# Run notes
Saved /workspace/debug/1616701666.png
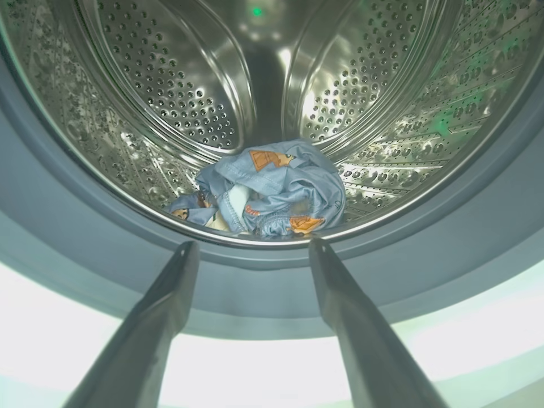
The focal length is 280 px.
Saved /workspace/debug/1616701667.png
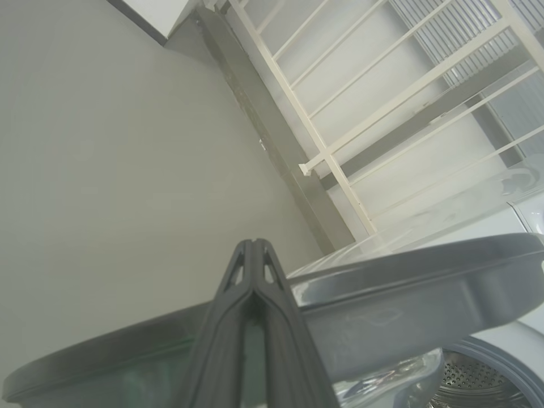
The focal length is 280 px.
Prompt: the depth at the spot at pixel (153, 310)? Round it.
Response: 63 cm

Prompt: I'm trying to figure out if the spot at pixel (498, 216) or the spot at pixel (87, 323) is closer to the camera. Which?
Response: the spot at pixel (498, 216)

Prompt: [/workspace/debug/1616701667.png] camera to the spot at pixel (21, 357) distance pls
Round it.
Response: 42 cm

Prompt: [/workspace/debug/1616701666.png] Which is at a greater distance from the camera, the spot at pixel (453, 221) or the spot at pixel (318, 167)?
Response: the spot at pixel (318, 167)

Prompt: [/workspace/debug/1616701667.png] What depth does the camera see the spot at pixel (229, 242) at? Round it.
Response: 90 cm

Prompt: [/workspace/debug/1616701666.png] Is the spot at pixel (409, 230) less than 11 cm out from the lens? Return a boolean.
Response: false

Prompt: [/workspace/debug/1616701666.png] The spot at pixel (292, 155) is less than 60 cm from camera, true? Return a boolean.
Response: true

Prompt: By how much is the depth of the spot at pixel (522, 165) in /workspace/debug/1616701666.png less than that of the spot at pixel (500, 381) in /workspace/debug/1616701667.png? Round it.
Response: 26 cm

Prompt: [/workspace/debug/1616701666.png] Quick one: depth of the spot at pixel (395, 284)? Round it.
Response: 19 cm

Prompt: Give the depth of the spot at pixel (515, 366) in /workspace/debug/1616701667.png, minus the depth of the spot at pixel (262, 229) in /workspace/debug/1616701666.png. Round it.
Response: 14 cm

